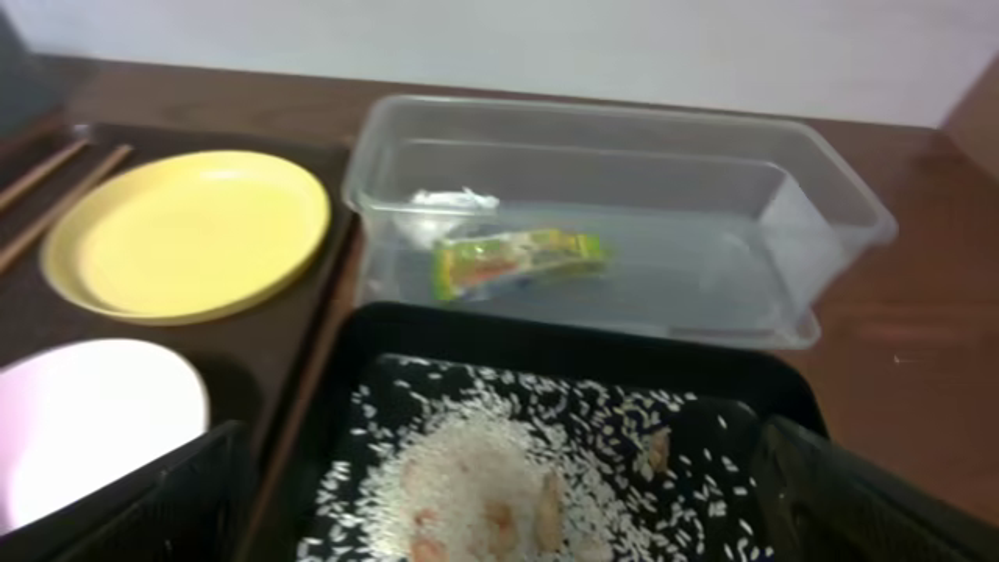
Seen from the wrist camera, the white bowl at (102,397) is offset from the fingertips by 20.0 cm to the left.
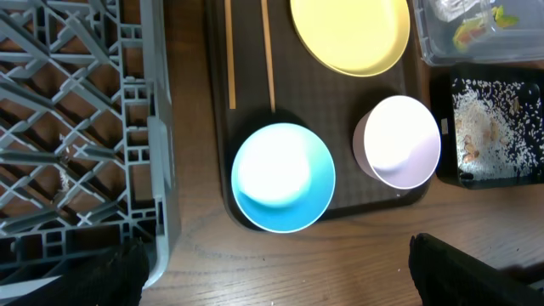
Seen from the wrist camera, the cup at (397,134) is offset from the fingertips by 17.3 cm to the right.
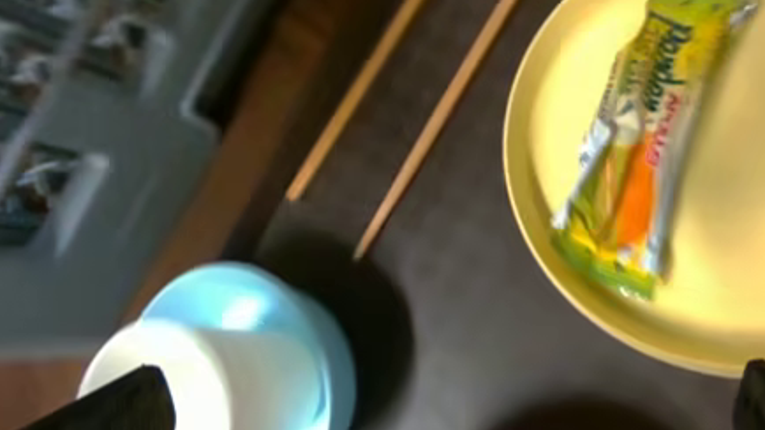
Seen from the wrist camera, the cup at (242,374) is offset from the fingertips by 7.9 cm to the left.
